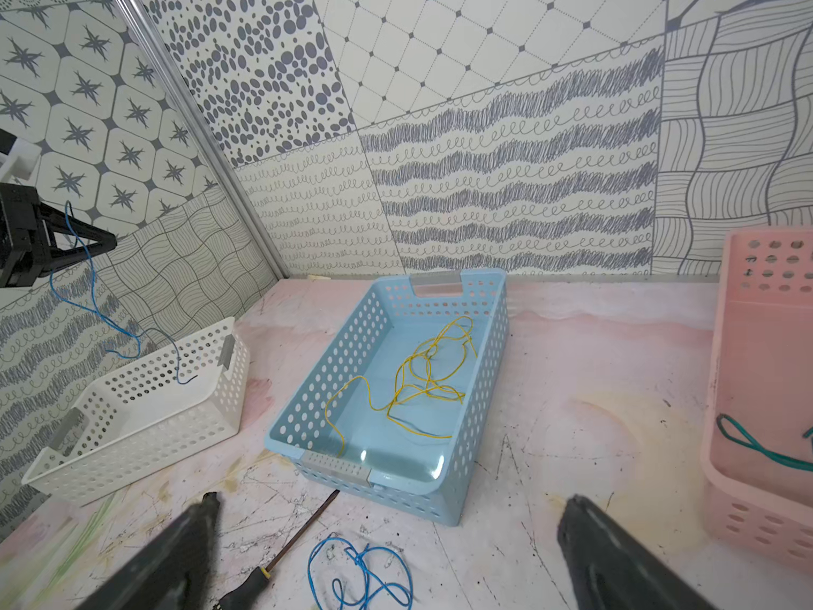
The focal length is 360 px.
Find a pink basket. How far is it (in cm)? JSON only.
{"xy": [807, 338], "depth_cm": 34.2}
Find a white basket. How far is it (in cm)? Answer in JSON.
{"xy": [126, 400], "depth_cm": 68.4}
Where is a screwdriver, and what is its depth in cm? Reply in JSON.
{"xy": [233, 603], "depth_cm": 32.9}
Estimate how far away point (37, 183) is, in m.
0.59
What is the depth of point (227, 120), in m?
0.74
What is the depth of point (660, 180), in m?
0.44
